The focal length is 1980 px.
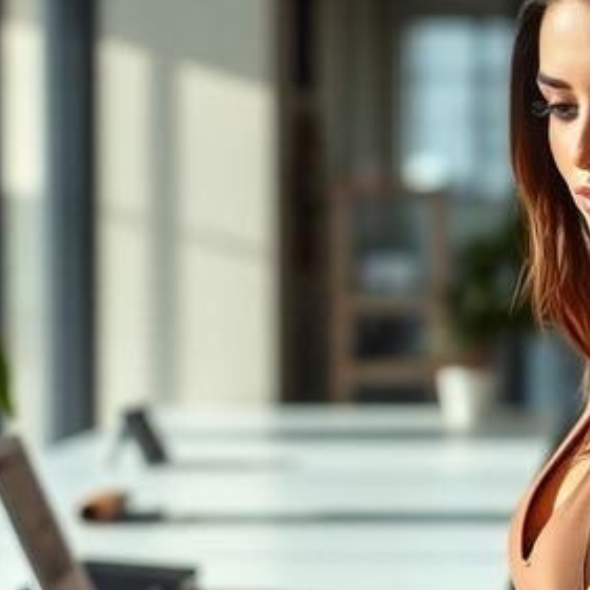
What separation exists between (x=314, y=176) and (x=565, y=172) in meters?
6.34

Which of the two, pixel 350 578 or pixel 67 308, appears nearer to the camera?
pixel 350 578

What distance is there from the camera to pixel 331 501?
12.5 feet

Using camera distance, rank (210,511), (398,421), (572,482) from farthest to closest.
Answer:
(398,421), (210,511), (572,482)

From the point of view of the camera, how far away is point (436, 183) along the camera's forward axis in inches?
317

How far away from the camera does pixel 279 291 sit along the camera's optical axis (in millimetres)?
7515

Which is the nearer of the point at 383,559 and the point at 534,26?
the point at 534,26

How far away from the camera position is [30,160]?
7.07 meters

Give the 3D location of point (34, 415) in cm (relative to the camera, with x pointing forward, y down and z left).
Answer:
(702, 42, 91)

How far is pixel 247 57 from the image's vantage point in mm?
7398

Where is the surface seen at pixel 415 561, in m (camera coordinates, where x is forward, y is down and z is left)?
(3.02, 0.41, -0.18)

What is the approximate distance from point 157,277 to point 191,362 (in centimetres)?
34

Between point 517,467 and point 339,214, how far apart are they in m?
3.67

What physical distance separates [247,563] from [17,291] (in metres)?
3.87

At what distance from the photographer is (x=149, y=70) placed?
7429 mm

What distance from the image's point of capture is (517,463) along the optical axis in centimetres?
443

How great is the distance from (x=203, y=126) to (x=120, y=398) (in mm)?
1063

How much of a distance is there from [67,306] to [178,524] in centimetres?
389

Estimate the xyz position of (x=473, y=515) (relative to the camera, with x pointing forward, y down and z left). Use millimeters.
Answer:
(3575, 400, -324)

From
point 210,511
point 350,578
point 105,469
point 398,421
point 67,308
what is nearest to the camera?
point 350,578

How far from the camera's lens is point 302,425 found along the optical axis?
212 inches

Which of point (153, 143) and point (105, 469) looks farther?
point (153, 143)

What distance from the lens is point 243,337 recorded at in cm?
745
